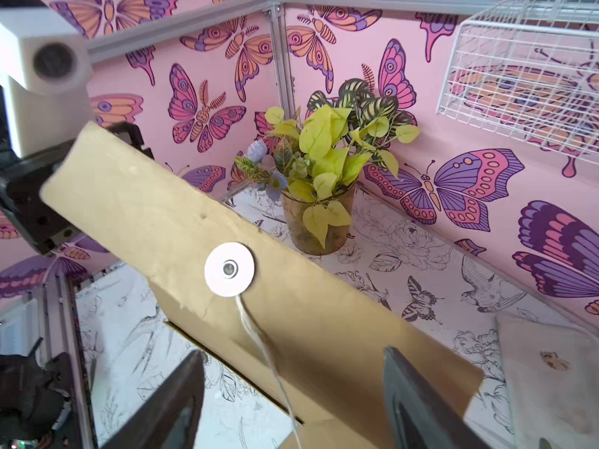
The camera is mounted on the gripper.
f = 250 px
Ignore everything else; how wide is the white disc?

2.5 cm

So how far away from us is the white disc in this picture?

12.4 cm

How much distance lies between the plant at [324, 148] and the white disc at [229, 260], point to point?

32.8 cm

distance camera the plant

41.4 cm

